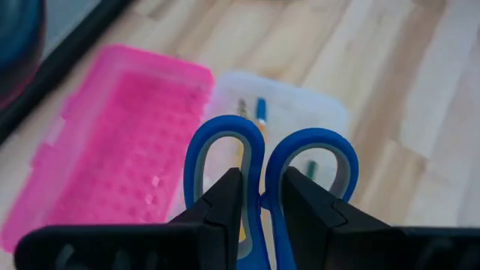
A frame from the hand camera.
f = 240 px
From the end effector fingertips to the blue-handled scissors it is 31 mm.
